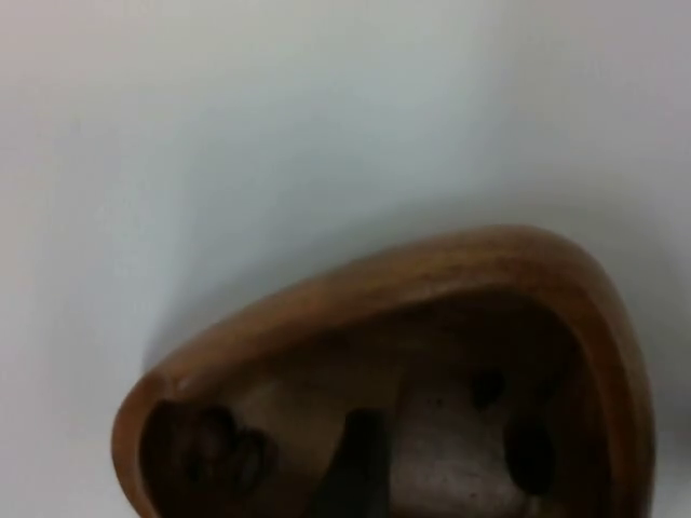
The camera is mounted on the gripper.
The distance from the camera to the white table at pixel (215, 130) is 5.1 inches.
The segment joining the white table at pixel (215, 130) and the brown wooden cup at pixel (432, 324) has a length of 2.2 inches.
The 3D distance between point (606, 277) and point (95, 135) comes to 4.0 inches.
The distance from point (29, 382) to point (408, 153) is 3.7 inches.
